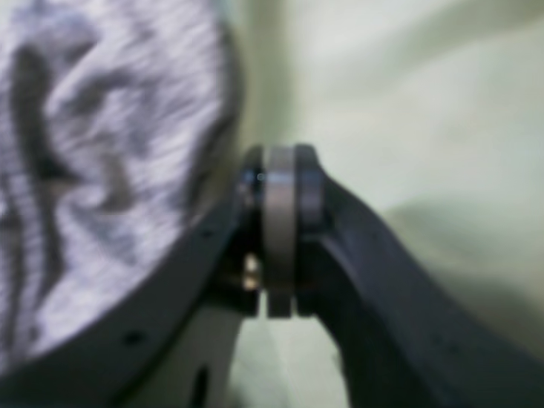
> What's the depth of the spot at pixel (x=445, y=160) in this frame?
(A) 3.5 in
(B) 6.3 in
B
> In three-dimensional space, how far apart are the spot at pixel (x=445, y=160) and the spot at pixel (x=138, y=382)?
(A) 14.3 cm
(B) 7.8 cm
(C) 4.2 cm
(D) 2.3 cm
A
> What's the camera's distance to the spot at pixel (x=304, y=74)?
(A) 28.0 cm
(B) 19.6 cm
B
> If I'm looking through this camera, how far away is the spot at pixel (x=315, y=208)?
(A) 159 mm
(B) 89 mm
B
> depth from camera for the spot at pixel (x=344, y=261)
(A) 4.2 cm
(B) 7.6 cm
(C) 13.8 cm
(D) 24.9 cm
B
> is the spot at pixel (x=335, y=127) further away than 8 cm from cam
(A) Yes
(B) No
A
